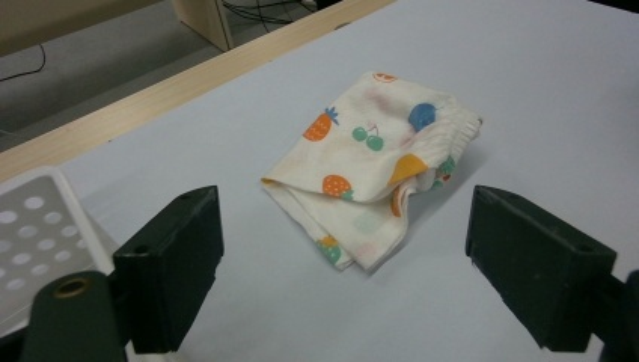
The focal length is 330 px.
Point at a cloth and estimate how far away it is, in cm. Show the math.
Pixel: (373, 168)
Edges: (309, 234), (438, 92)
Span in pixels = √((438 - 309)² + (234 - 92)²) = 192 px
True span ≈ 16.2 cm
Distance = focal length × true span / span in pixels = 330 × 16.2 / 192 = 27.8 cm
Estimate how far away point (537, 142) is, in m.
0.30
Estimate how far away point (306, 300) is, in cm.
22.2
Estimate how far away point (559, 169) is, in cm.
28.2
